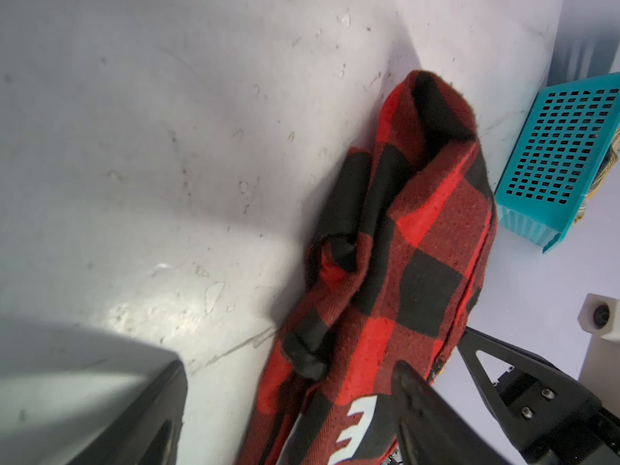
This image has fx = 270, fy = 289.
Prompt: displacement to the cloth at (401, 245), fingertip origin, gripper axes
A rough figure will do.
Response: right by 5 cm, up by 3 cm, forward by 4 cm

